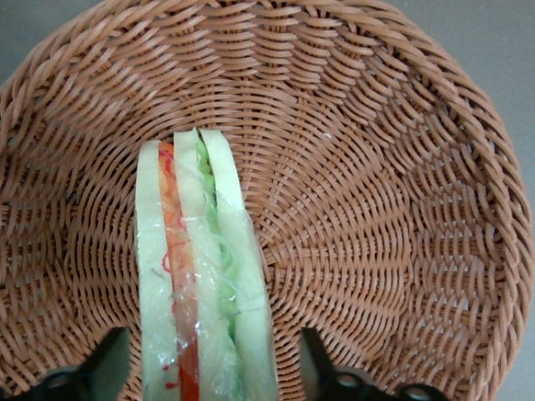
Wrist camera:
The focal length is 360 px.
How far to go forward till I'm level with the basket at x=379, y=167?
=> roughly 6.1 cm
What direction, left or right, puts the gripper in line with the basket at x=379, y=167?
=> right
